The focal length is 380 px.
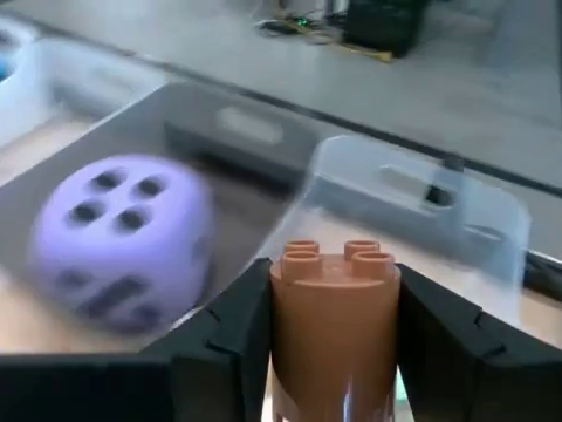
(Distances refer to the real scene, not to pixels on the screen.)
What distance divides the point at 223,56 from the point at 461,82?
58.80 inches

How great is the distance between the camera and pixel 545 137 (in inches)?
77.33

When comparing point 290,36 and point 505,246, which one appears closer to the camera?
point 505,246

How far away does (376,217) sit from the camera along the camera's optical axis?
302mm

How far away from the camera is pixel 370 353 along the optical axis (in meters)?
0.081

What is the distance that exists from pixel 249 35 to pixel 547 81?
78.37 inches

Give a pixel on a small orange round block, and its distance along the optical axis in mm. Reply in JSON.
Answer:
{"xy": [337, 317], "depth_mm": 79}

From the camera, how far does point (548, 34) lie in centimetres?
294.9

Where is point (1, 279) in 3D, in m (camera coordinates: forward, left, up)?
(0.266, 0.191, -0.047)

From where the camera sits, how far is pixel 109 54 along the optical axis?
13.23 inches

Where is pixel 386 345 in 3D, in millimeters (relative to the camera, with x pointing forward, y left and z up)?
(83, -24, -30)

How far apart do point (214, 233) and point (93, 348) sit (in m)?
0.115

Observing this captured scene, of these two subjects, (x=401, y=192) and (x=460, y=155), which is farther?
(x=460, y=155)

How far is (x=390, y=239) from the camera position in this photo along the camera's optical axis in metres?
0.307

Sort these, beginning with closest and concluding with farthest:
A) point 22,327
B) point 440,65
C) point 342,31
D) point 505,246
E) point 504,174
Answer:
1. point 22,327
2. point 505,246
3. point 504,174
4. point 440,65
5. point 342,31

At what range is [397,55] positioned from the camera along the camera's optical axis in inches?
99.25

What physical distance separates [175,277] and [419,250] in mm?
192

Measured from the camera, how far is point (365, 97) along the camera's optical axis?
213.5 cm
